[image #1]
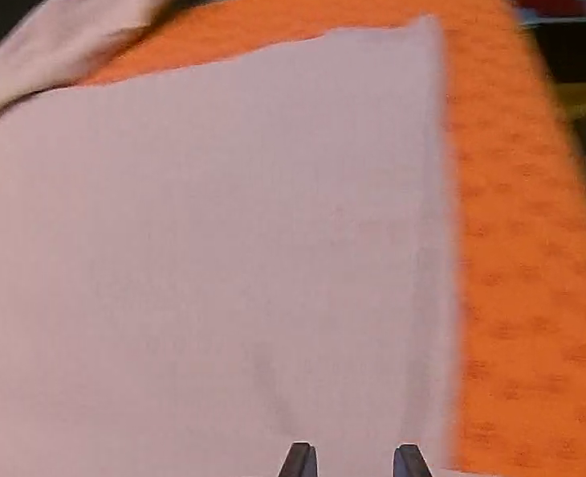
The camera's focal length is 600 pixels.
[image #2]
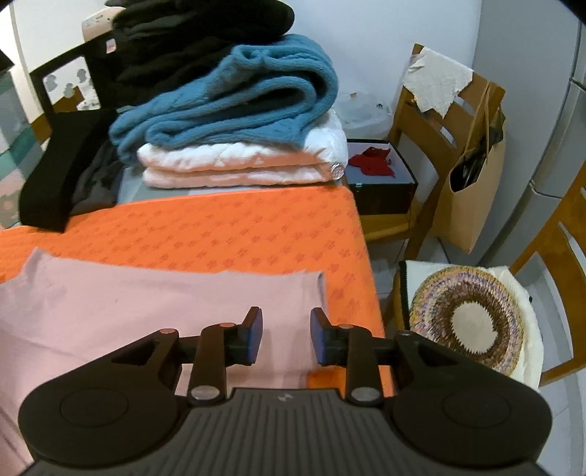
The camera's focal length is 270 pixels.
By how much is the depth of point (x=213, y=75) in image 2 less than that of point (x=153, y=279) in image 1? 2.6 inches
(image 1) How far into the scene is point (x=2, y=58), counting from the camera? 21.3 inches
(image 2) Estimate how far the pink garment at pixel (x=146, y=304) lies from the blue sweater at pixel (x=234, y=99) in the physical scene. 9.0 inches
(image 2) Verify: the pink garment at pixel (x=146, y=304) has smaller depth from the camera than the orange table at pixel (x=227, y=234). yes
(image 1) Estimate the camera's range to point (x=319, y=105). 14.5 inches
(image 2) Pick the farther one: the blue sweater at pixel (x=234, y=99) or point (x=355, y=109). point (x=355, y=109)
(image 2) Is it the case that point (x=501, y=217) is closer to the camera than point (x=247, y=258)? no
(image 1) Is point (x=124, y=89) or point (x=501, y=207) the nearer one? point (x=501, y=207)
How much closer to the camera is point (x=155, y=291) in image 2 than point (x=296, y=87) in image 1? 5.7 inches
